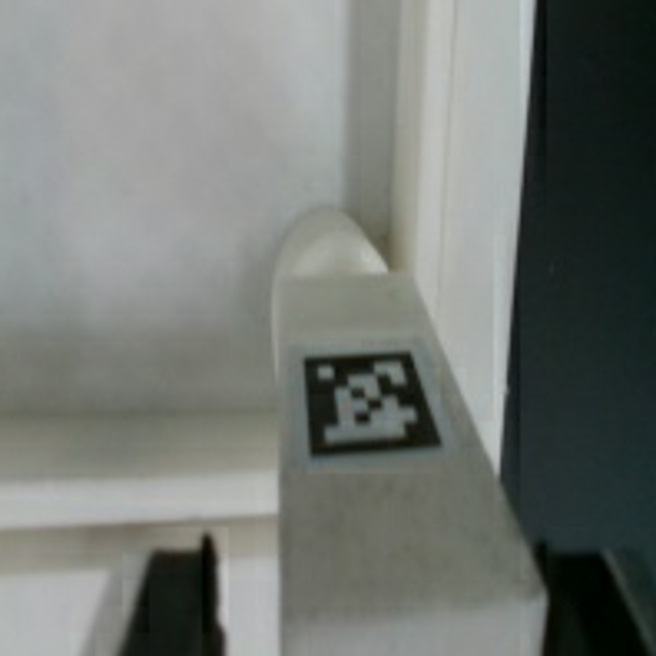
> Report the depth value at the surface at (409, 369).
95 mm
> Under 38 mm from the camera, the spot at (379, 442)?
no
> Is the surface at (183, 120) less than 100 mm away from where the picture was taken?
no
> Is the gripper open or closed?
The gripper is open, with its dark fingers spread apart.
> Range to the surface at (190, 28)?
143 mm
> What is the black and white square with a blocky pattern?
A fiducial marker tag
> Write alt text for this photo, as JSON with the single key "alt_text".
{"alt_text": "Close view of a pale bar with a square patterned sticker, in front of a white panelled surface, with dark gripper fingers at the bottom edge."}
